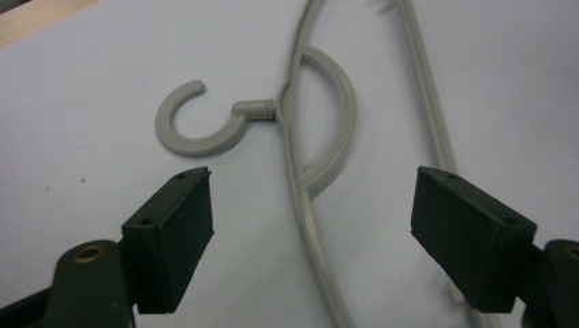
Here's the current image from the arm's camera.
> Could you work out the distance between pixel (x=535, y=15) and pixel (x=519, y=238) (meters)? Answer in a sentence.
distance from pixel (x=535, y=15) to pixel (x=519, y=238) is roughly 0.266 metres
> what's the real distance pixel (x=549, y=90) to pixel (x=495, y=253)
I need it in meters. Answer in a sentence.
The real-world distance between pixel (x=549, y=90) and pixel (x=495, y=253) is approximately 0.209 metres.
> Measure pixel (x=253, y=58) to pixel (x=250, y=201), straight line. I need it in meters. Answer in a sentence.
The actual distance between pixel (x=253, y=58) and pixel (x=250, y=201) is close to 0.125 metres.
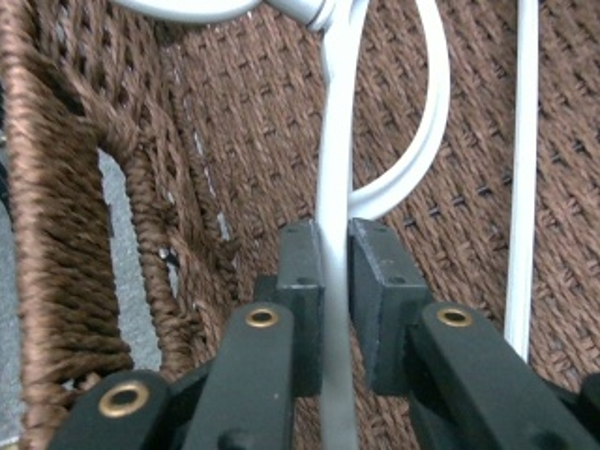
> Could you work out the distance between pixel (x=452, y=60) and pixel (x=389, y=381) (meters)? Answer in a sentence.
distance from pixel (x=452, y=60) to pixel (x=389, y=381) is roughly 0.183 metres
> what's the real distance pixel (x=177, y=225) to pixel (x=164, y=152)
I need it in meters. Answer in a sentence.
The real-world distance between pixel (x=177, y=225) and pixel (x=164, y=152) is approximately 0.032 metres.
> Measure pixel (x=267, y=308) to pixel (x=336, y=74), straight line. I need it in meters. Answer in a sentence.
The actual distance between pixel (x=267, y=308) and pixel (x=336, y=74) is close to 0.065 metres.
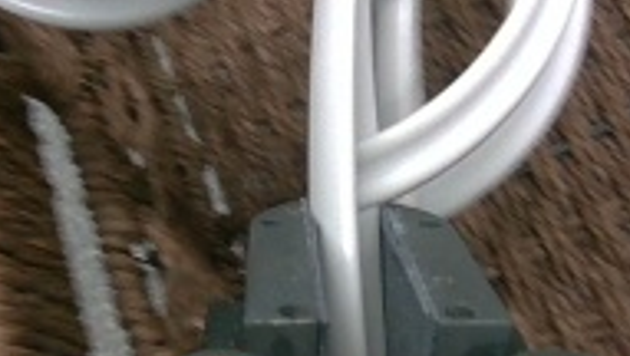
> Could you work out the distance between pixel (x=189, y=265) and pixel (x=291, y=265) (meters)? Answer in a sentence.
distance from pixel (x=189, y=265) to pixel (x=291, y=265) is roughly 0.088 metres
> what's the real distance pixel (x=628, y=113) to pixel (x=585, y=126)
I need it in meters. Answer in a sentence.
The real-world distance between pixel (x=628, y=113) and pixel (x=585, y=126) is approximately 0.012 metres.
> Measure pixel (x=202, y=47) to pixel (x=621, y=295), straight line. I need it in meters. Answer in a sentence.
The actual distance between pixel (x=202, y=47) and pixel (x=621, y=295) is close to 0.145 metres.
